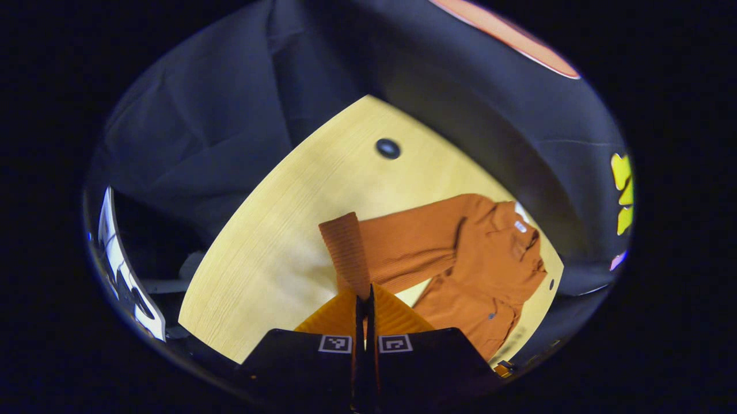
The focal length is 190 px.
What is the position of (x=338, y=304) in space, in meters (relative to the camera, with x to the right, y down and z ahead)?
(-0.019, 0.070, 0.107)

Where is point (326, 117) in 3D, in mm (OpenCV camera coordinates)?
(-120, -316, 467)

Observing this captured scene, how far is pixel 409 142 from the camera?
37.8cm

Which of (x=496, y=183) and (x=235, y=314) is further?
(x=496, y=183)

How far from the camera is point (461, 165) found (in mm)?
389

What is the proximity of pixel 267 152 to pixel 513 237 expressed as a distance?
78.5 cm

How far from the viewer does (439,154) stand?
385 mm

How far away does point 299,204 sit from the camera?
0.919ft

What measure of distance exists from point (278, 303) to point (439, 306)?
0.885 feet

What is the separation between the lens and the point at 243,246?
235 mm

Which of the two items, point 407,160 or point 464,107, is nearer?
point 464,107

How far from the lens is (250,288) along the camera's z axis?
0.713 ft

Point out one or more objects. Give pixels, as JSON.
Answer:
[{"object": "sleeve", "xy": [351, 247]}]

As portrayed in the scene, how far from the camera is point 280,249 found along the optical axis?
250 millimetres

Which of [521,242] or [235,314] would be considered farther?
[521,242]

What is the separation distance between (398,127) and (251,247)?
0.41 meters

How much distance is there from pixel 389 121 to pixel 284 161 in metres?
0.26

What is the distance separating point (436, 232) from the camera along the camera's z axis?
316 mm
